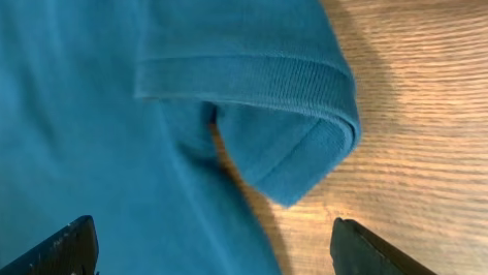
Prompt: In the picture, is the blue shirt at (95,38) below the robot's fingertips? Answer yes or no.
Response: no

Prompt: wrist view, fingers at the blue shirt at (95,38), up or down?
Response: up

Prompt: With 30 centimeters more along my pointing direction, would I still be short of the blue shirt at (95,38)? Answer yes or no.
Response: no

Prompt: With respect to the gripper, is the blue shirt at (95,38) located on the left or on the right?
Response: left

